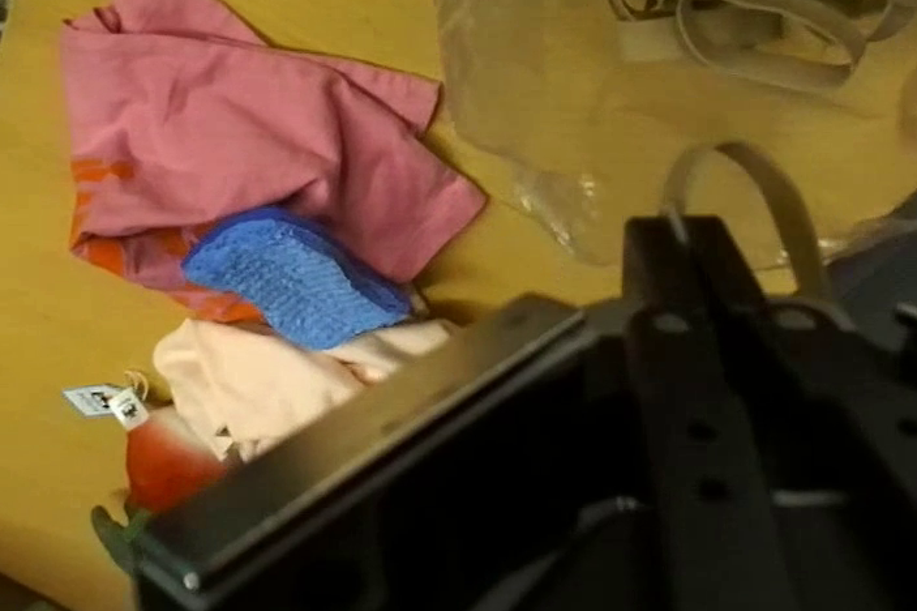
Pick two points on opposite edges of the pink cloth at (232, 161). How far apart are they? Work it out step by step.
Real size ≈ 21.2 cm
Endpoints: (65, 86), (436, 253)
Size in the image = √((436 - 65)² + (253 - 86)²) = 407 px
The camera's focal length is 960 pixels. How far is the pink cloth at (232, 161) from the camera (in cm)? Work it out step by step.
Depth = focal length · real size / size in the image = 960 · 21.2 / 407 = 50.0 cm
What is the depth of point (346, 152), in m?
0.499
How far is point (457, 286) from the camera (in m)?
0.592
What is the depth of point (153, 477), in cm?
64.7
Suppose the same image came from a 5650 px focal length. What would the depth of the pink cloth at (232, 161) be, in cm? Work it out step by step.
Depth = focal length · real size / size in the image = 5650 · 21.2 / 407 = 294.3 cm
